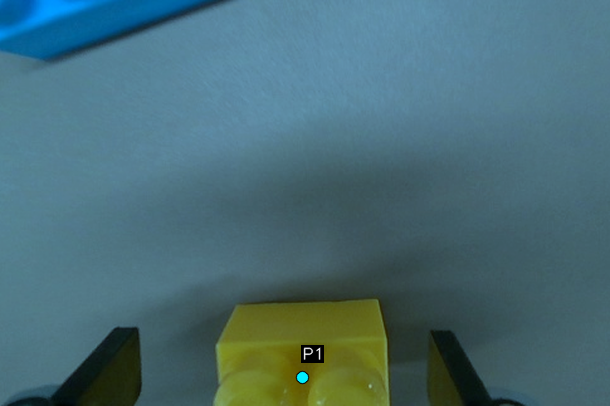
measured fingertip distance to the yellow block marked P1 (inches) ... 1
